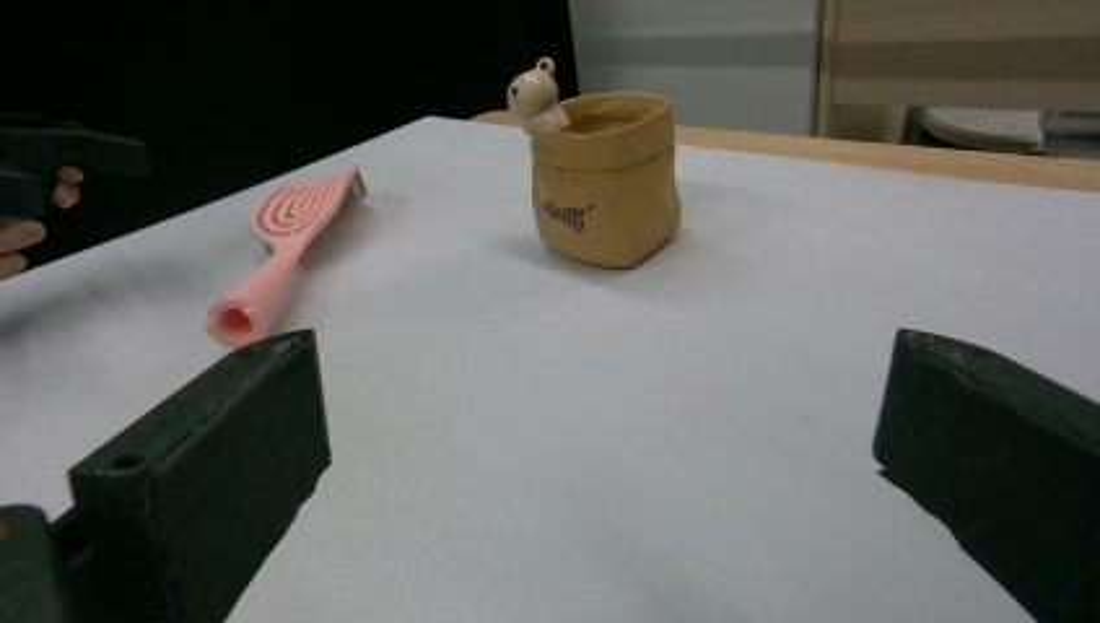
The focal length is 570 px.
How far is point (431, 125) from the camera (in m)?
0.673
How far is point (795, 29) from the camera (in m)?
1.274
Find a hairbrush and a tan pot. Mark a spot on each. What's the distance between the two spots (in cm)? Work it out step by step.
Hairbrush: pixel (294, 240), depth ≈ 37.2 cm
Tan pot: pixel (603, 175), depth ≈ 27.9 cm
Difference across the image ≈ 19.6 cm
Depth difference = 37.2 - 27.9 = 9.3 cm
Total distance = √(difference across the image² + depth difference²) = √(19.6² + 9.3²) = 21.7 cm
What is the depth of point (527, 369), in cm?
25.3
